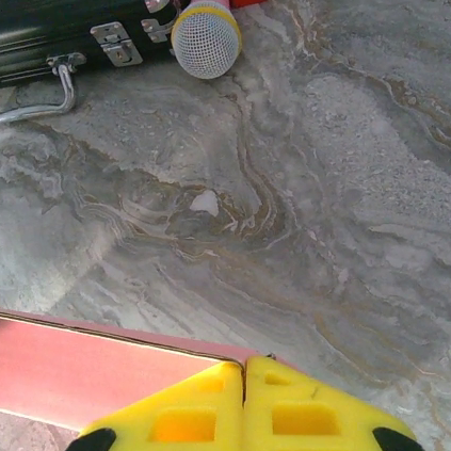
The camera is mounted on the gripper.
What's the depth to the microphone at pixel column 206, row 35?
29.3 centimetres

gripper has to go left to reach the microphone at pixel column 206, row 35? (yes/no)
Yes

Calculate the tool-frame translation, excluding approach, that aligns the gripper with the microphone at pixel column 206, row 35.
Left: 2.3 centimetres and up: 6.9 centimetres

